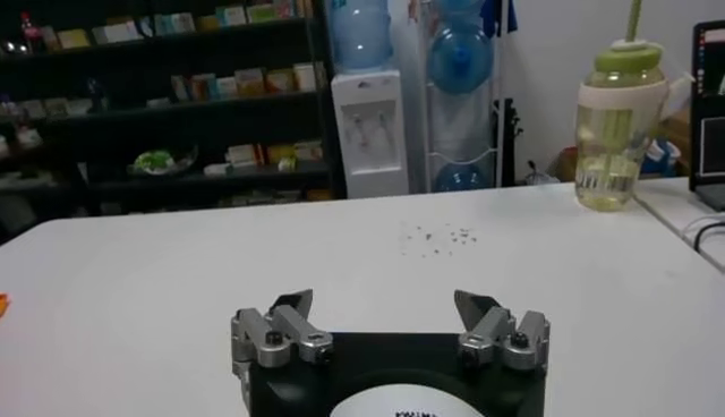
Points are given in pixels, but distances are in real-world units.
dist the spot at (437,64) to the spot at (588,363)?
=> 1.36m
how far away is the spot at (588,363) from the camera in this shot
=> 0.36m
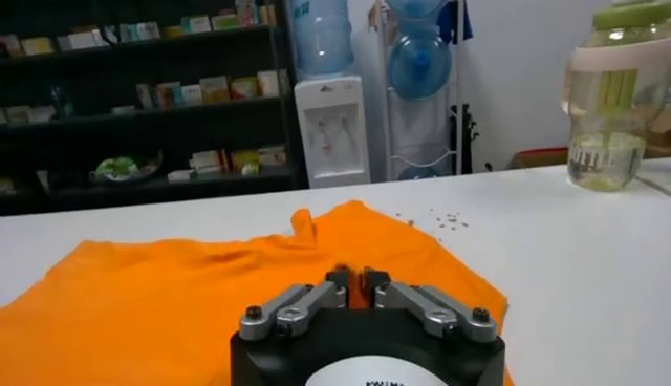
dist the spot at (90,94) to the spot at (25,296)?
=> 1.92m
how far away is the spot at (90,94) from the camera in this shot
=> 1.91m
